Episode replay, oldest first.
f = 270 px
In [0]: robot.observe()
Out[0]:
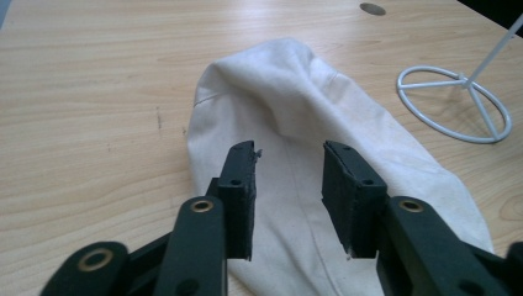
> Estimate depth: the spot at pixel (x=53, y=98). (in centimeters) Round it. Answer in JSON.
{"value_cm": 25}
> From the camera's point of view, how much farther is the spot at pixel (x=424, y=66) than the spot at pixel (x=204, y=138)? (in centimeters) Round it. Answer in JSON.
{"value_cm": 19}
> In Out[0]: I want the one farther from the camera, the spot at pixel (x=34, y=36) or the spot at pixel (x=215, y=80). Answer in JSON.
{"value": "spot at pixel (x=34, y=36)"}
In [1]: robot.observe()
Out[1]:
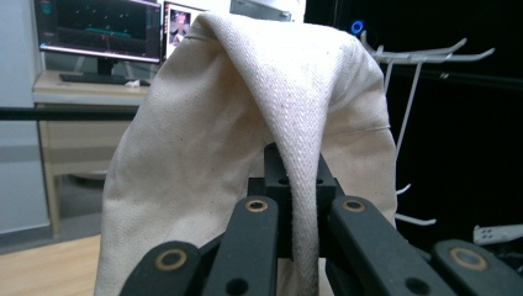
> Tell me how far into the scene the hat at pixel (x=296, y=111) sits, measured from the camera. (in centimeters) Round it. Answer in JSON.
{"value_cm": 9}
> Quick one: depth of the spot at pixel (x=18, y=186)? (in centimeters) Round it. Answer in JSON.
{"value_cm": 121}
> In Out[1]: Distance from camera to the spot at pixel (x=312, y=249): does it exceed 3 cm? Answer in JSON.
{"value": true}
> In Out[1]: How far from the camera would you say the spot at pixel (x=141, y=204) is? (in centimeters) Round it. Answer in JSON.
{"value_cm": 14}
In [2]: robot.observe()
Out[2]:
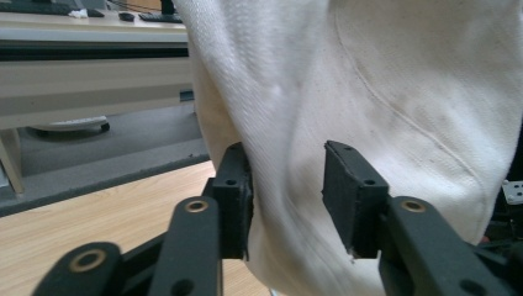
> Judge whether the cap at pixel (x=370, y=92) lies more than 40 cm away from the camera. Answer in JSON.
{"value": false}
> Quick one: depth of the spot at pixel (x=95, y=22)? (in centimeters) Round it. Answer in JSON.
{"value_cm": 116}
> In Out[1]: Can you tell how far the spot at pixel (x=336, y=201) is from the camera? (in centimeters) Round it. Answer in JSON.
{"value_cm": 8}
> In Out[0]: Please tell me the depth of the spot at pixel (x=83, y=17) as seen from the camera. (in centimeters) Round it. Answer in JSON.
{"value_cm": 35}
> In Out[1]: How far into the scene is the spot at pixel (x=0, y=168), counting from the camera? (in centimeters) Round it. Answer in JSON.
{"value_cm": 116}
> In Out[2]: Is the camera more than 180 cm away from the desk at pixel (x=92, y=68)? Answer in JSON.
{"value": false}
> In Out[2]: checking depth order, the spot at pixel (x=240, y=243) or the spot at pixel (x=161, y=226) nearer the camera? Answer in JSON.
{"value": "spot at pixel (x=240, y=243)"}
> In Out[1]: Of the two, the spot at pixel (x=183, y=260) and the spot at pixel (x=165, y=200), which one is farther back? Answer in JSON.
{"value": "spot at pixel (x=165, y=200)"}
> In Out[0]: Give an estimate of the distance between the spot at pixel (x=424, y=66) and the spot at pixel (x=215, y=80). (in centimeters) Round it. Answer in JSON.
{"value_cm": 33}
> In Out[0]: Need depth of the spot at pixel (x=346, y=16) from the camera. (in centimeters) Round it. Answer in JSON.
{"value_cm": 45}
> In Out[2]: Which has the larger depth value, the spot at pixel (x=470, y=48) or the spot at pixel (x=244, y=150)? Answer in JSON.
{"value": "spot at pixel (x=470, y=48)"}
